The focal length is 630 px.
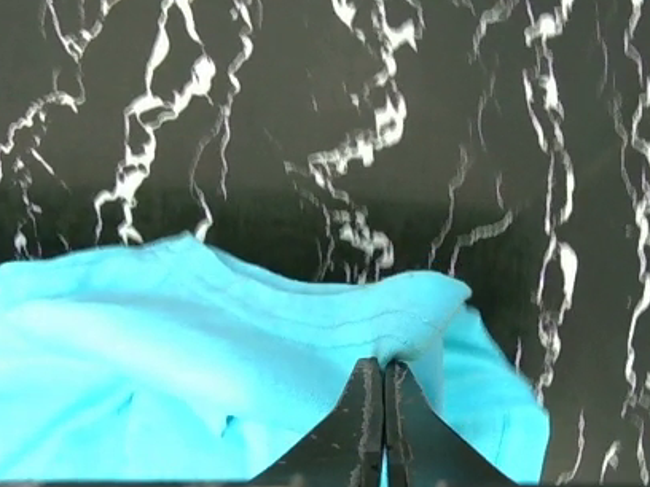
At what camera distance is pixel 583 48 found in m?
0.349

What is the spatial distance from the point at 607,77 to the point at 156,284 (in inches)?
10.54

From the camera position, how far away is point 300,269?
1.092ft

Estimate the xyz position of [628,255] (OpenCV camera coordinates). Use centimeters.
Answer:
(16.4, 0.6, 32.3)

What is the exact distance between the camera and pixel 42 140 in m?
0.358

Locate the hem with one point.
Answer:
(354, 323)

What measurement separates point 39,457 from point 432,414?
265mm

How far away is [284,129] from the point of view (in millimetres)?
350

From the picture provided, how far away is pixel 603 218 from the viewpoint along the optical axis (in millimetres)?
328

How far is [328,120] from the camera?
0.350 m

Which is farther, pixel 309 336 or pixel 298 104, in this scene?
pixel 298 104

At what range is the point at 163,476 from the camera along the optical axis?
0.289m

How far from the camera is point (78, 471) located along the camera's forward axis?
30.0 centimetres

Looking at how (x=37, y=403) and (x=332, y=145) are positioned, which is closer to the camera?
(x=37, y=403)

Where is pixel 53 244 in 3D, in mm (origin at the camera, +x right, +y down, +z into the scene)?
(-142, 1, 345)

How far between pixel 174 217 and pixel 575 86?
232mm

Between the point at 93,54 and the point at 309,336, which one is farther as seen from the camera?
the point at 93,54

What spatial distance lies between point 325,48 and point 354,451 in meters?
0.303
